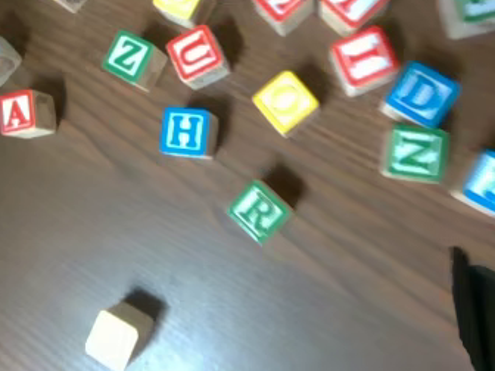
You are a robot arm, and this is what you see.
**Question:** Judging by the image, how wide do you think the blue-faced cube at [425, 94] is?
[A] 3.1 centimetres
[B] 2.0 centimetres
[C] 7.9 centimetres
[D] 5.0 centimetres
**Answer:** A

**Question:** Judging by the image, how wide do you think the yellow cube at [286, 103] is?
[A] 4.5 centimetres
[B] 3.0 centimetres
**Answer:** B

